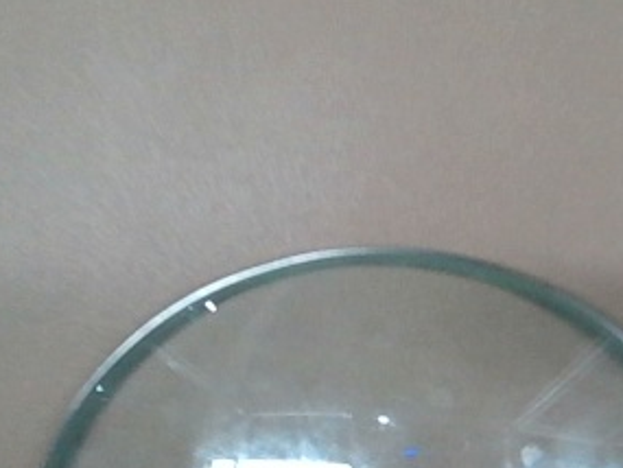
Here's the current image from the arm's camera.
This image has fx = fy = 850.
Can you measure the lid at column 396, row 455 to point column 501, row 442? About 0.034 metres
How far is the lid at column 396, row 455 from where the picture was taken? About 0.263 metres
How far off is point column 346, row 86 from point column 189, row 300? About 0.083 metres
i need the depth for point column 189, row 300 About 0.275 metres
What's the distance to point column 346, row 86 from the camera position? About 0.268 metres
